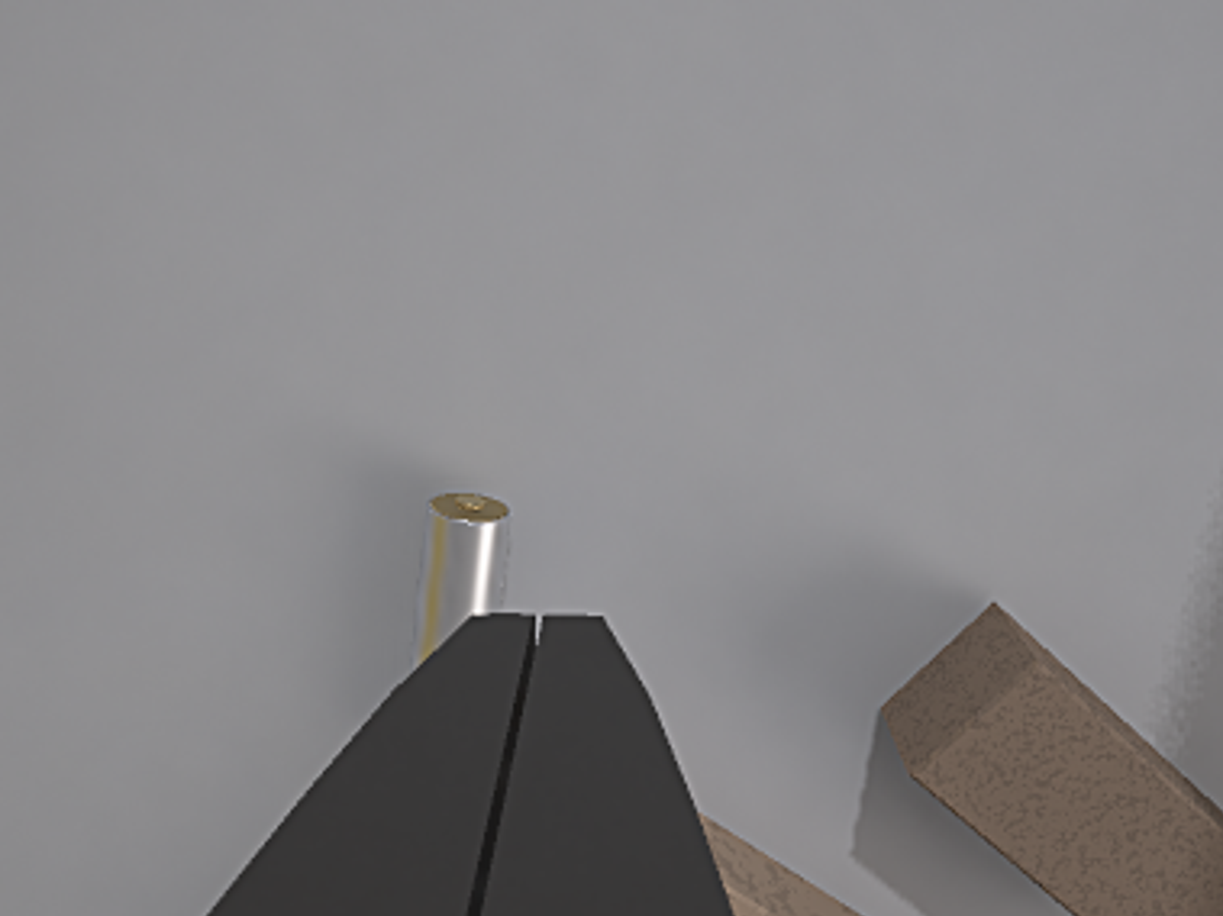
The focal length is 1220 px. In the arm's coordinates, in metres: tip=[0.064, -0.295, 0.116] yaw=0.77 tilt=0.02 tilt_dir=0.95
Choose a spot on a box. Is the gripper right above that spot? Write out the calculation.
Box: pixel (1085, 807)
Spot straight below the gripper: (572, 421)
Gap right in the picture ≈ 0.087 m
Gap up in the picture ≈ -0.059 m
Picture right, in the arm's axes = (cos(yaw), sin(yaw)) = (cos(0.77), sin(0.77)) = (0.718, 0.696)
Picture up, in the arm's axes = (-sin(yaw), cos(yaw)) = (-0.696, 0.718)
Move = gap right × picture right + gap up × picture up = 0.087 × (0.718, 0.696) + (-0.059) × (-0.696, 0.718) = (0.104, 0.018) m
New position = tip + move = (0.064, -0.295) + (0.104, 0.018) = (0.168, -0.277) m
Length of the move = √(0.104² + 0.018²) = 0.106 m
Lined up (within 0.02 m)? 0.106 ≥ 0.02, so no
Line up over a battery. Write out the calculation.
Battery: pixel (459, 566)
Spot straight below the gripper: (572, 421)
Gap right in the picture ≈ -0.017 m
Gap up in the picture ≈ -0.021 m
Picture right, in the arm's axes = (cos(yaw), sin(yaw)) = (cos(0.77), sin(0.77)) = (0.718, 0.696)
Picture up, in the arm's axes = (-sin(yaw), cos(yaw)) = (-0.696, 0.718)
Move = gap right × picture right + gap up × picture up = -0.017 × (0.718, 0.696) + (-0.021) × (-0.696, 0.718) = (0.002, -0.027) m
New position = tip + move = (0.064, -0.295) + (0.002, -0.027) = (0.066, -0.322) m
Length of the move = √(0.002² + (-0.027)²) = 0.027 m
Lined up before moving (within 0.02 m)? 0.027 ≥ 0.02, so no
